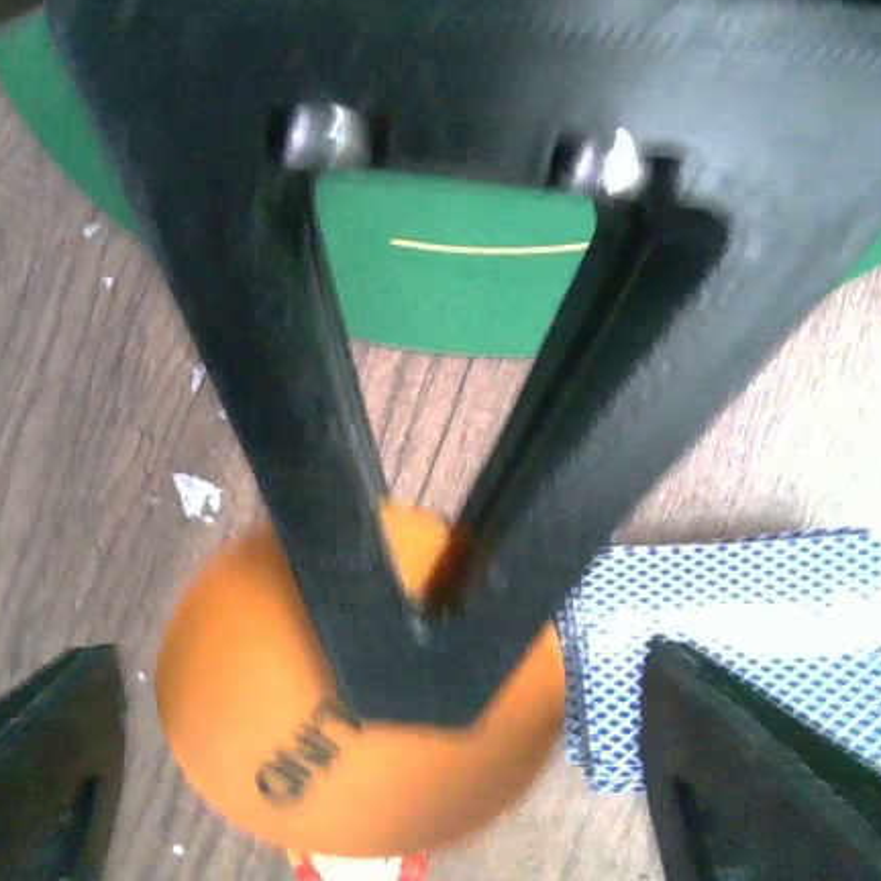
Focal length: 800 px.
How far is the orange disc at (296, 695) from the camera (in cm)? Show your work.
True size: about 4.9 cm
Edge pixels: (161, 649), (535, 778)
Size in the image = sqrt((535 - 161)^2 + (778 - 649)^2) = 396 px
Distance from the camera = focal length * true size / size in the image = 800 * 4.9 / 396 = 9.9 cm
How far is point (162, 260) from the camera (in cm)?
6.2
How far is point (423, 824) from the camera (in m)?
0.098
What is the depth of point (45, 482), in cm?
30.0
